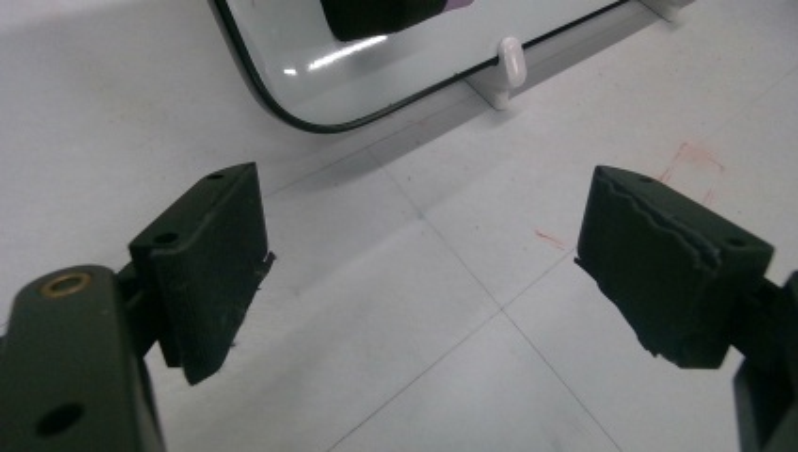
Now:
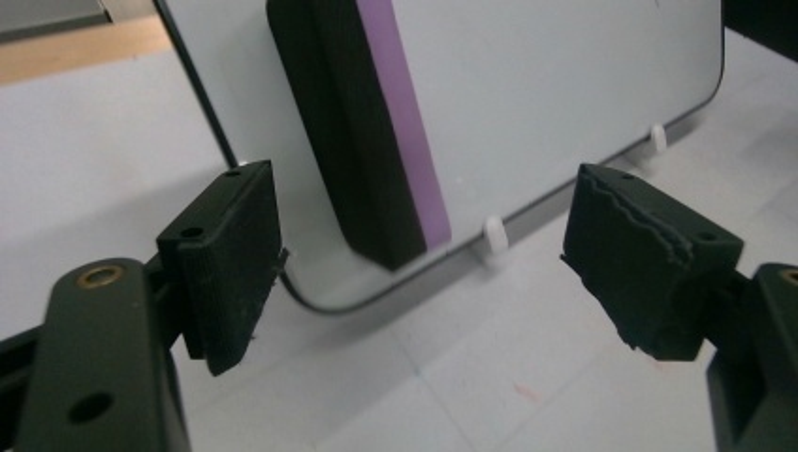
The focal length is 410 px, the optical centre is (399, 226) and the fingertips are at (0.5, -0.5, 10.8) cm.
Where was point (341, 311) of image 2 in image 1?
[328, 131]
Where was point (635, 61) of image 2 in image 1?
out of view
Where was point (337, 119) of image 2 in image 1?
out of view
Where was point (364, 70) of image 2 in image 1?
out of view
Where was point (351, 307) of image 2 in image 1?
[339, 128]
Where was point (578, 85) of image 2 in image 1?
out of view
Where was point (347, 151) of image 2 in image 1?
out of view
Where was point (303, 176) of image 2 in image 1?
out of view
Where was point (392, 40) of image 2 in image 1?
out of view
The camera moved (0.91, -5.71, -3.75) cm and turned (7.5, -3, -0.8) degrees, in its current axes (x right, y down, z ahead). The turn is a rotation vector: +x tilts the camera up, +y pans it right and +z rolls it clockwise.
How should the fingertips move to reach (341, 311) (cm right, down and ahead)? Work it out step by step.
Match in image 1: (328, 131)
Lens distortion: small
Without the rotation = (328, 131) rotated by (-7.5, 3, 0.8) degrees = (352, 186)
Disparity in y = 186 − 311 = -125 px
Pixels from centre = 186 − 226 = -40 px
Depth = (focal length × move down − pixels from centre × move ahead) / disparity = (410 × (-5.71) − (-40) × (-3.75)) / (-125) = (-2341.1 − 150) / (-125) = -2491.1 / (-125) = 19.9 cm
Right of the camera = (x − centre x) × depth / focal length = (341 − 399) × 19.9 / 410 = -2.8 cm
Down from the camera = (y − centre y) × depth / focal length = (311 − 226) × 19.9 / 410 = 4.1 cm
From the fingertips = (right, down, depth) − fingertips = (-2.8, 4.1, 19.9) − (0.5, -0.5, 10.8) = (-3.3, 4.6, 9.1) cm
Between the fingers? no
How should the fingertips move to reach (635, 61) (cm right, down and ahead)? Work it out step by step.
Match in image 1: out of view, so can't triangulate
Estimated depth ≈ 28.0 cm
Right of the camera ≈ 16.3 cm
Down from the camera ≈ -11.4 cm
From the fingertips = (right, down, depth) − fingertips = (16.3, -11.4, 28.0) − (0.5, -0.5, 10.8) = (15.8, -10.9, 17.2) cm
Between the fingers? no
